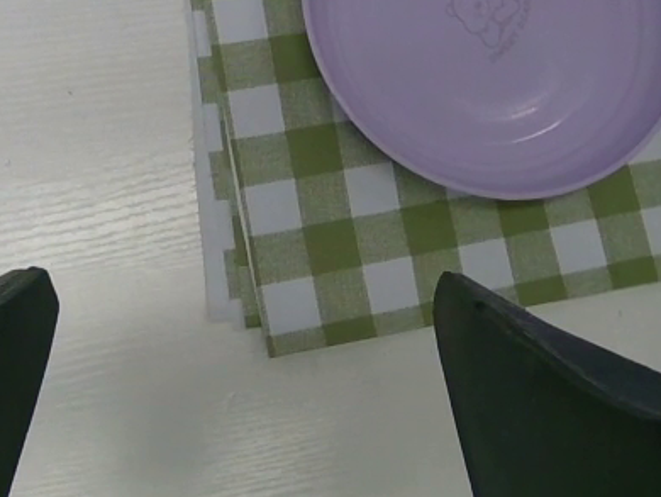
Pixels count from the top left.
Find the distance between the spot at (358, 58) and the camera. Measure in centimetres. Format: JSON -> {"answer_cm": 32.8}
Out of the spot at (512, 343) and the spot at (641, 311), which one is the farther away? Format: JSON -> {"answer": "spot at (641, 311)"}
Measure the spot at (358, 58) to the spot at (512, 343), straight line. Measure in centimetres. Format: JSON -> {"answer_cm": 24.8}
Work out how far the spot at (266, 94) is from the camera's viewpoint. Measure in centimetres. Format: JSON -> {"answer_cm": 32.3}
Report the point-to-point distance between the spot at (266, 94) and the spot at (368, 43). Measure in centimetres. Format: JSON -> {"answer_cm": 5.7}
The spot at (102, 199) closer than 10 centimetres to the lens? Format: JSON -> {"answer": false}
